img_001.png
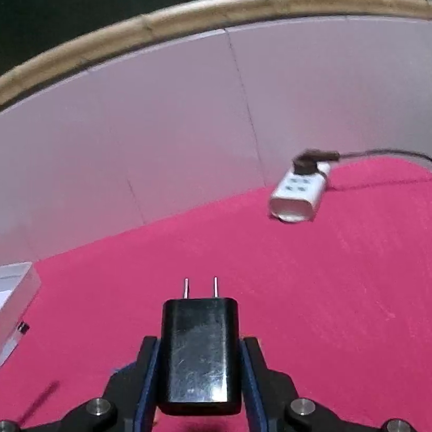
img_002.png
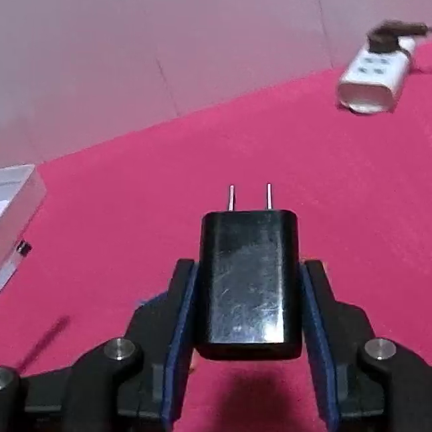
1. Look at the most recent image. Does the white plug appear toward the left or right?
right
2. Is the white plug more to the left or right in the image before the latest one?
right
